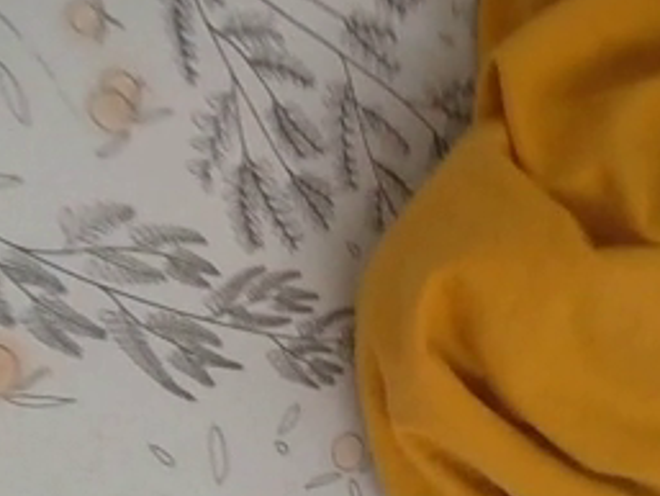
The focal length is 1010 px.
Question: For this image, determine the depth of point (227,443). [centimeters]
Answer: 23.0 cm

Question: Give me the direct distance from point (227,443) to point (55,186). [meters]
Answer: 0.070 m

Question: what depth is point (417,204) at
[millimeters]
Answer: 229 mm

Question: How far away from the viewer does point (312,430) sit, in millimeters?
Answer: 242 mm

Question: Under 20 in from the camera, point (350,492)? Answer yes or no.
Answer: Yes

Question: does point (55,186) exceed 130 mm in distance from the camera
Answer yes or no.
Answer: Yes

